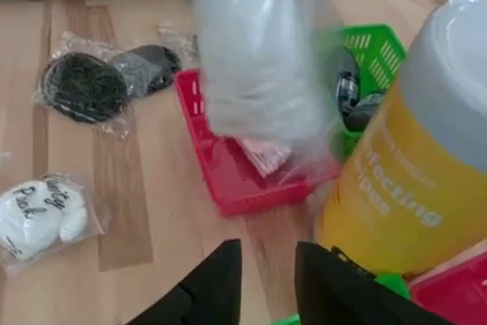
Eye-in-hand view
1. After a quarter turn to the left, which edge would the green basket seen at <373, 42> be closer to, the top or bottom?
Top.
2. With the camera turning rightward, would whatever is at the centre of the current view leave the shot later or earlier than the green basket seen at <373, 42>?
Earlier.
